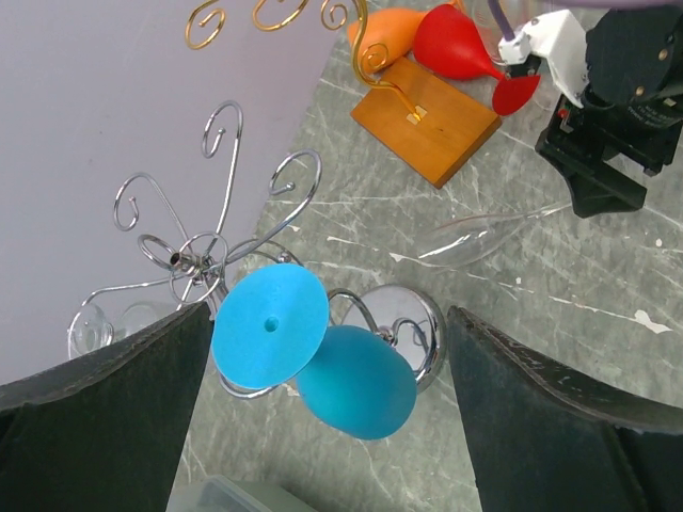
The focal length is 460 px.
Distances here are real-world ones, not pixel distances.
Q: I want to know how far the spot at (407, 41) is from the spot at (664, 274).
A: 47.4 cm
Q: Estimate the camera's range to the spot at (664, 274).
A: 45.3 cm
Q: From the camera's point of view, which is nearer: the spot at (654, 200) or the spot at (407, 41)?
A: the spot at (654, 200)
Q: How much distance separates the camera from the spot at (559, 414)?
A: 7.1 cm
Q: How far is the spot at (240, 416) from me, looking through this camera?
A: 68.2 cm
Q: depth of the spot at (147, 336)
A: 11.0 cm
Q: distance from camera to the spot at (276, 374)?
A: 24.9 cm
